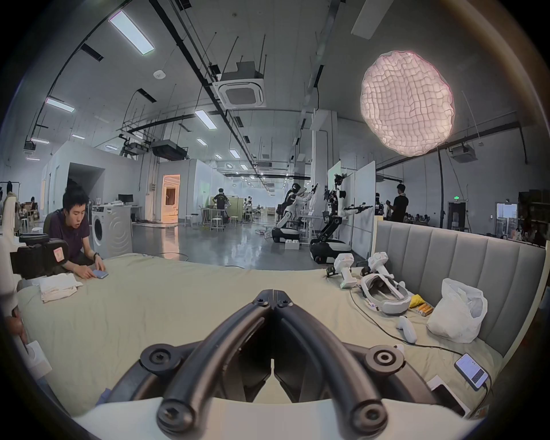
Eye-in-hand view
**Question:** Which is nearest the camera out of the point at (x=354, y=190) and the point at (x=359, y=135)?
**Answer:** The point at (x=354, y=190)

**Question:** I'd like to know which is nearer the camera: the point at (x=155, y=102) or the point at (x=414, y=239).
**Answer:** The point at (x=414, y=239)

**Question:** What's the 3D distance the point at (x=186, y=326) to the point at (x=155, y=102)? A rough figure will do. Spell it out.
**Answer:** Six hundred eighty-seven centimetres

**Question:** What's the camera's distance to the point at (x=186, y=326)? A rough figure will do. Spell it out.
**Answer:** Forty-two centimetres

**Question:** I want to know how far the point at (x=162, y=247) is from the camera. A rough figure will do. Spell it out.
**Answer:** Two hundred ninety-five centimetres

